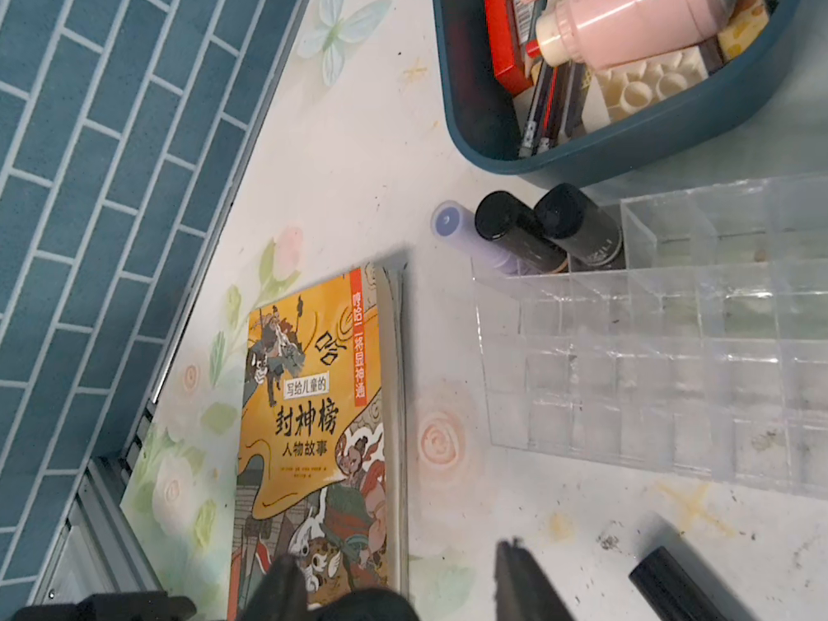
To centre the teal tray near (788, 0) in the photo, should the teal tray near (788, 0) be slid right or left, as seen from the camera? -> left
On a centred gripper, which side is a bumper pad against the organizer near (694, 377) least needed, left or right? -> left
